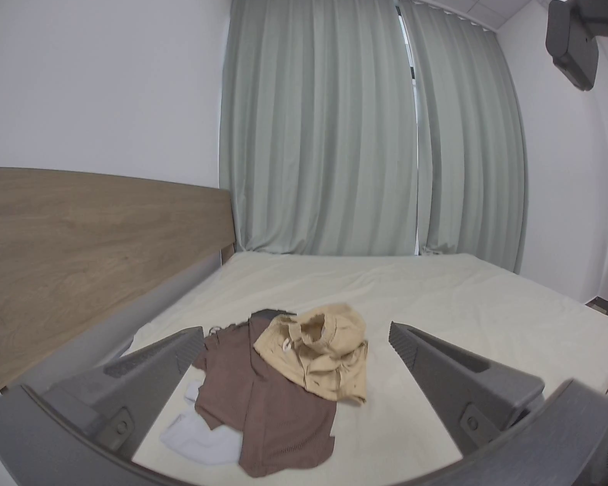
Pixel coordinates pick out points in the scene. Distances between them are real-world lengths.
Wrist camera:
Compute the norm of the vector from the point at 260,122 to the point at 259,147. About 18.2 cm, straight-line.
How far is the point at 265,375 to the point at 325,411? approx 13.9 cm
Let me know the depth of the point at 259,147. 131.5 cm, roughly.
In this image, is the point at 455,298 over 30 cm away from the camera? yes
